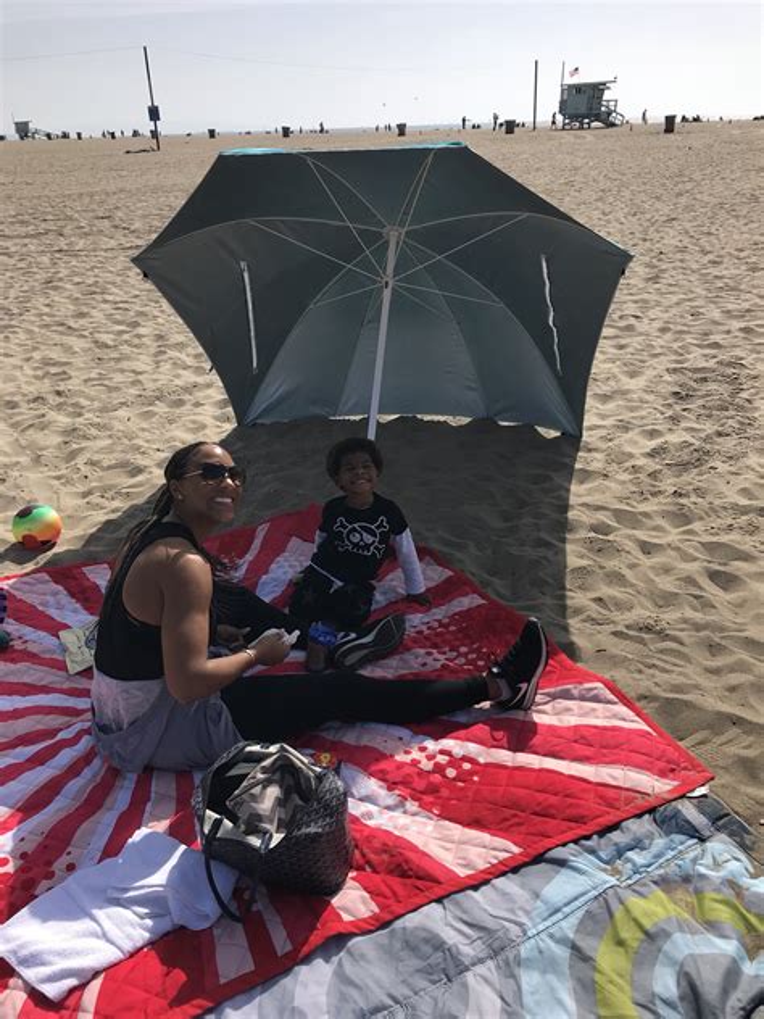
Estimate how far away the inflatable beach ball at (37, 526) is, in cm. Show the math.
Edges: (11, 526), (62, 526)
Physical span ≈ 29.3 cm
Apparent span = 62 − 11 = 51 px
Focal length ≈ 760 px
Distance from the camera = focal length × physical span ÷ apparent span = 760 × 29.3 ÷ 51 = 436.6 cm
